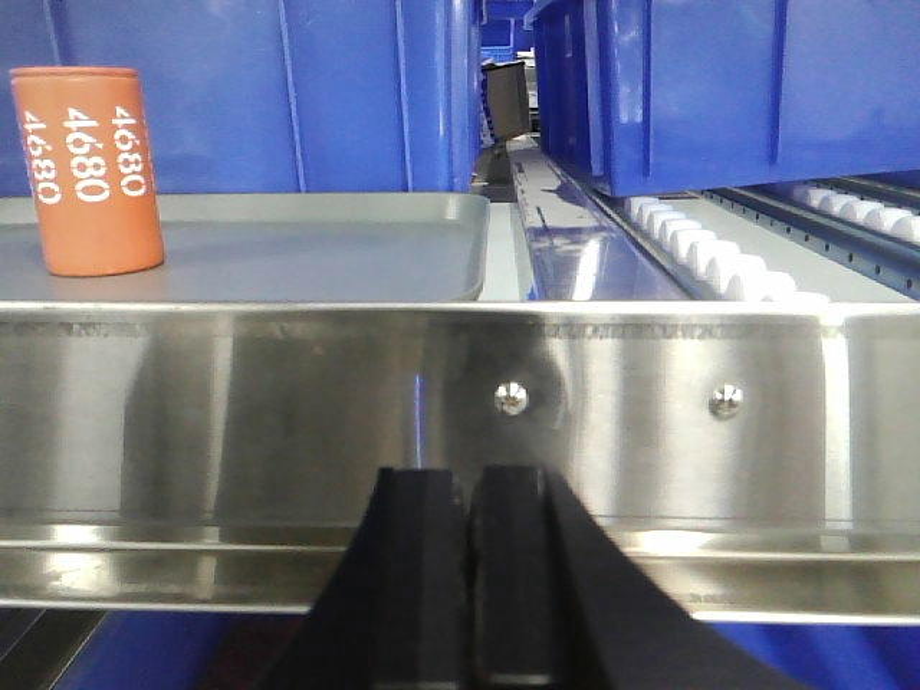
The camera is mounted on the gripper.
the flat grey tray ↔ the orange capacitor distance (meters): 0.13
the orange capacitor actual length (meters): 0.08
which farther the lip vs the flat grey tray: flat grey tray
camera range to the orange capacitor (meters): 0.28
